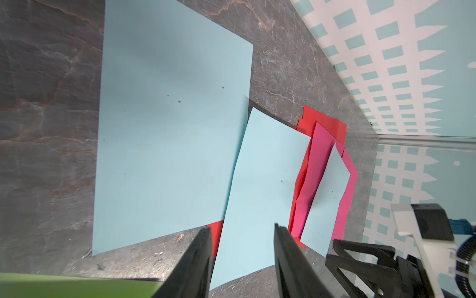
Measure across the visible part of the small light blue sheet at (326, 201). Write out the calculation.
Physical size ≈ 21.2 cm
Edge pixels: (312, 249), (340, 156)
Size in pixels = √((340 − 312)² + (249 − 156)²) = 97 px
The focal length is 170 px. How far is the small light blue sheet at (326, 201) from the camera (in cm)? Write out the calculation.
Depth = focal length × physical size ÷ size in pixels = 170 × 21.2 ÷ 97 = 37.2 cm
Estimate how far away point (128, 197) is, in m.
0.141
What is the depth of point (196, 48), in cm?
16.9
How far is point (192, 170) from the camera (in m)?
0.176
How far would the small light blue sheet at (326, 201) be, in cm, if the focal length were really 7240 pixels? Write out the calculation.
Depth = focal length × physical size ÷ size in pixels = 7240 × 21.2 ÷ 97 = 1582.4 cm
